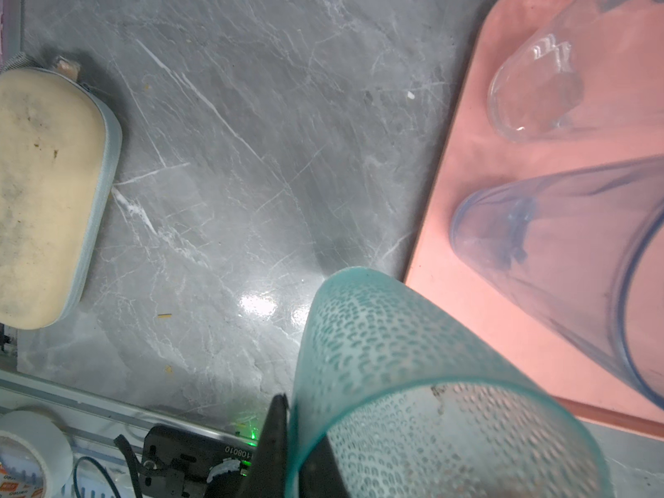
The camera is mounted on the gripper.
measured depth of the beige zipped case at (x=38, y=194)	0.165 m.
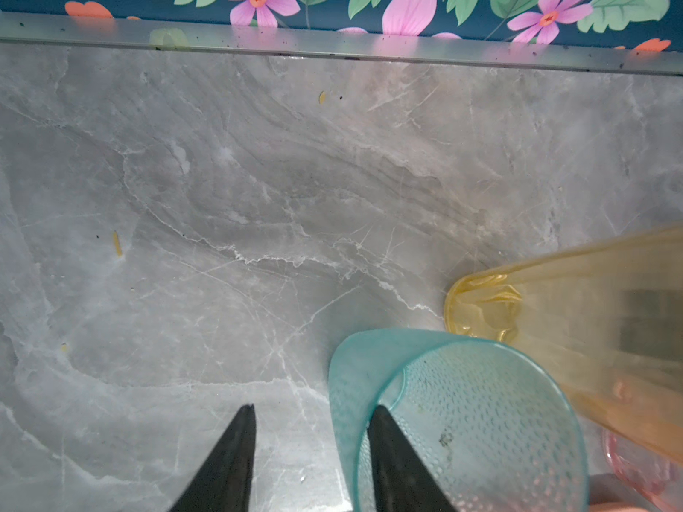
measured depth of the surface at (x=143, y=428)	0.172 m.
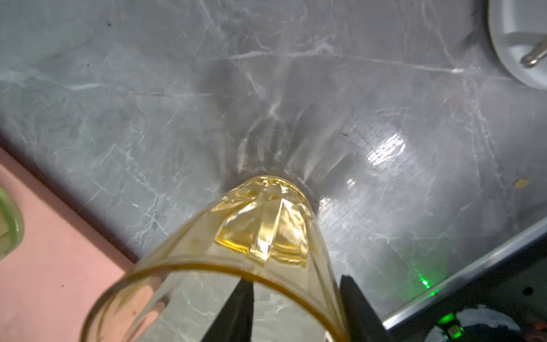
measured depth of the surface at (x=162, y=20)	0.127 m.
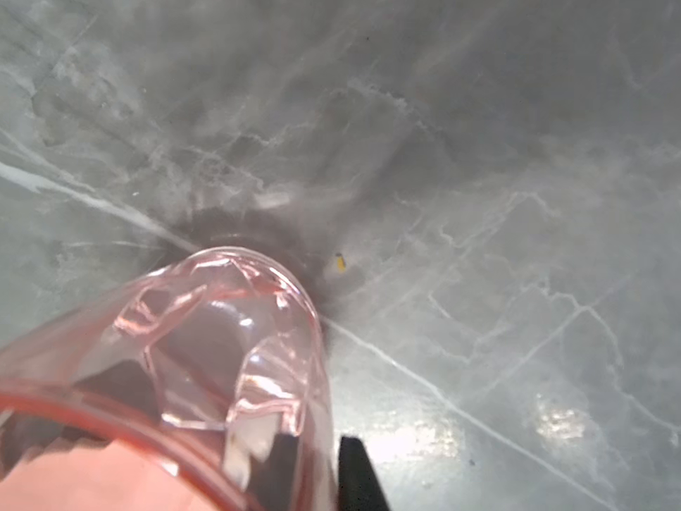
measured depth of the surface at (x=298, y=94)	0.138 m.
